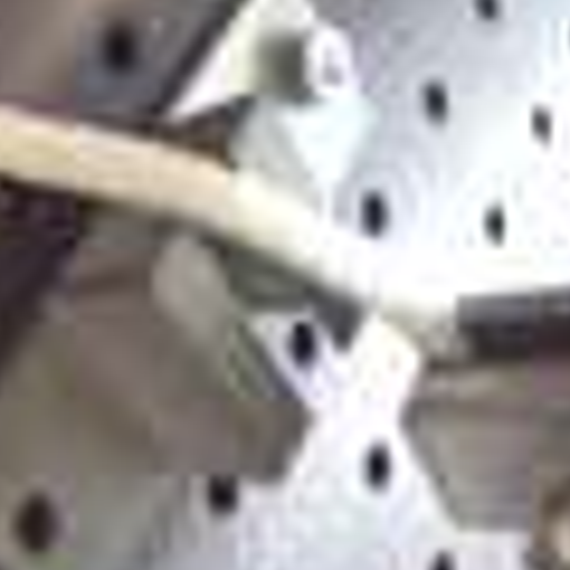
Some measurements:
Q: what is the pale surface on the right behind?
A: it's behind the long curved strip
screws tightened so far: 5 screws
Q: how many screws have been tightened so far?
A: 5 screws
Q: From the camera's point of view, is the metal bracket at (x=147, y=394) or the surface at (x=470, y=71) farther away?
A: the surface at (x=470, y=71)
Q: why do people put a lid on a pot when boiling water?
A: a lid keeps the heat in so the water boils faster.
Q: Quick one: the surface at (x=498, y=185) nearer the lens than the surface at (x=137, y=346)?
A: no
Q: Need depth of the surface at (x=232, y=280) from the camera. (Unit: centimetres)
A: 16 centimeters
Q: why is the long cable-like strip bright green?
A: it's not green, it's cream or beige
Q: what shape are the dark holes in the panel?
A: round
